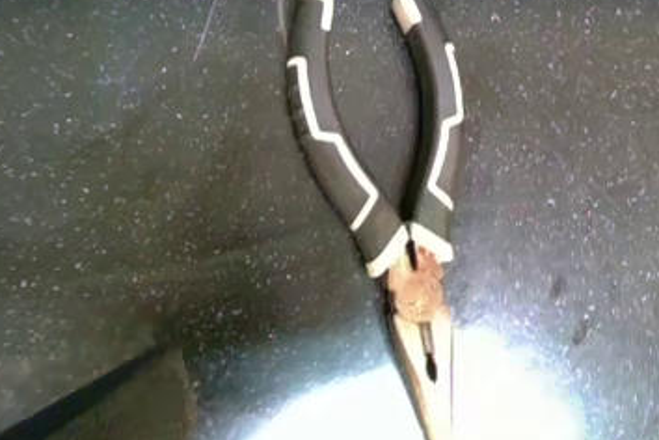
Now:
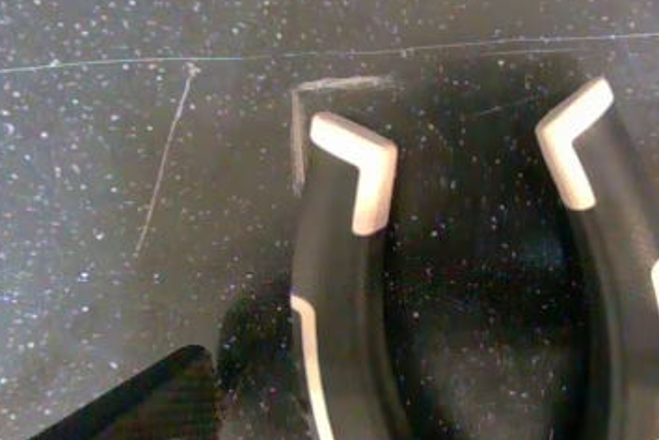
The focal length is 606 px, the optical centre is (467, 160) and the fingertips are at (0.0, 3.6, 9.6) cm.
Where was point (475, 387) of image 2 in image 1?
[369, 128]
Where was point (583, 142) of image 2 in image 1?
out of view
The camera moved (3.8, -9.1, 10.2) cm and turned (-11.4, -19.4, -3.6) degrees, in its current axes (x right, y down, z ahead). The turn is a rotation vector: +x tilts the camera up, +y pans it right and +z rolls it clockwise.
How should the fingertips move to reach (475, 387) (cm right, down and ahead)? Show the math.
Same point in image 1: (369, 128)
Lens distortion: small
With the camera's turn undone = (369, 128) rotated by (11.4, 19.4, 3.6) degrees = (583, 3)
Shift in y = 3 - 387 = -384 px
Pixels from centre = 3 - 160 = -157 px
Depth = (focal length · move down - pixels from centre · move ahead) / shift = (606 · (-9.1) - (-157) · 10.2) / (-384) = (-5514.6 - (-1601.4)) / (-384) = -3913.2 / (-384) = 10.2 cm
Right of the camera = (x - centre x) · depth / focal length = (475 - 467) · 10.2 / 606 = 0.1 cm
Down from the camera = (y - centre y) · depth / focal length = (387 - 160) · 10.2 / 606 = 3.8 cm
From the fingertips = (right, down, depth) - fingertips = (0.1, 3.8, 10.2) - (0.0, 3.6, 9.6) = (0.1, 0.2, 0.6) cm
Between the fingers? yes
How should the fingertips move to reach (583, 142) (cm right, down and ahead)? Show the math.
Same point in image 1: out of view, so can't triangulate
Depth ≈ 8.3 cm
Right of the camera = (x - centre x) · depth / focal length = (583 - 467) · 8.3 / 606 = 1.6 cm
Down from the camera = (y - centre y) · depth / focal length = (142 - 160) · 8.3 / 606 = -0.2 cm
From the fingertips = (right, down, depth) - fingertips = (1.6, -0.2, 8.3) - (0.0, 3.6, 9.6) = (1.6, -3.8, -1.3) cm
Between the fingers? no
